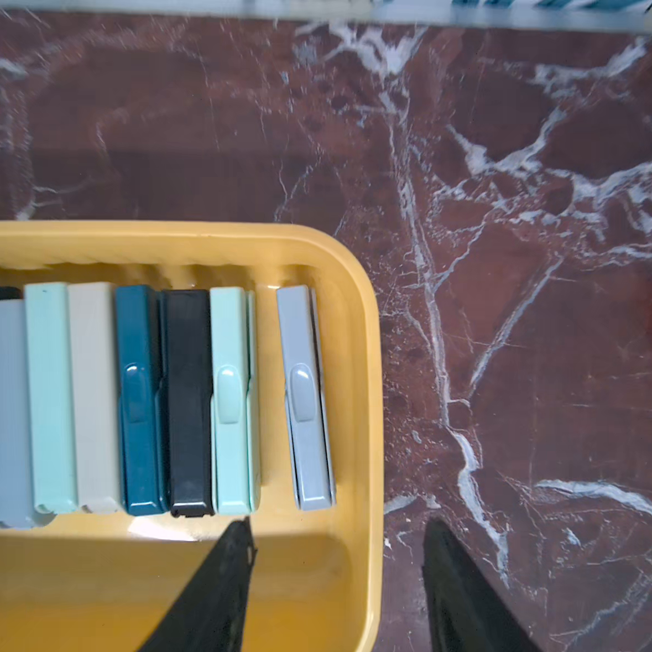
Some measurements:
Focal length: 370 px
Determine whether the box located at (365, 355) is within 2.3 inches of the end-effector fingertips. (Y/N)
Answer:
N
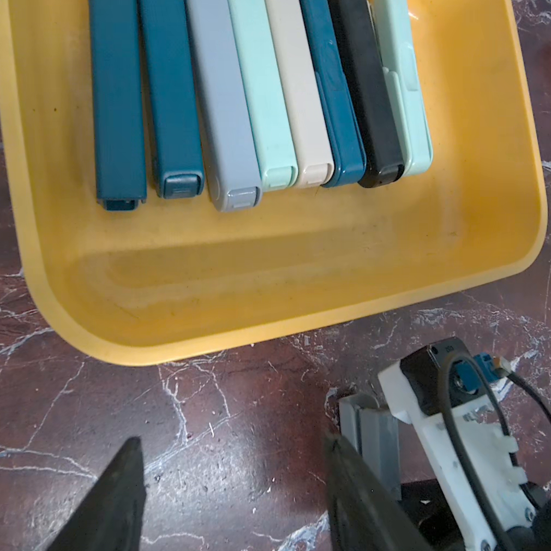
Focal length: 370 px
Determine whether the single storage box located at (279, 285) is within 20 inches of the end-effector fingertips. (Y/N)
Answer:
Y
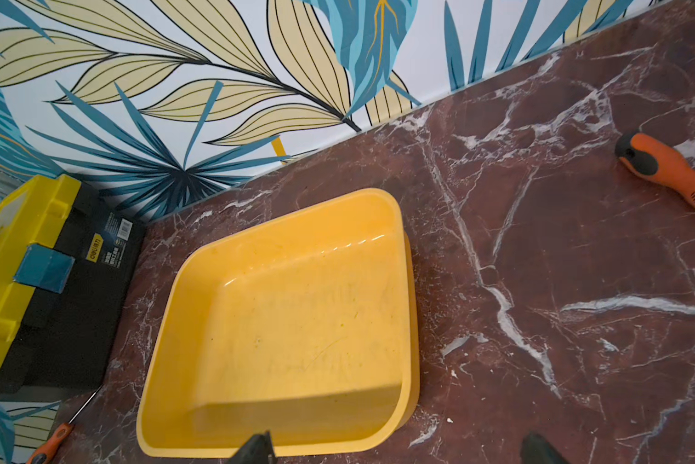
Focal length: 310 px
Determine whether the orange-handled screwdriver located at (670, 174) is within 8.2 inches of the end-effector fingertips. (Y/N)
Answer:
N
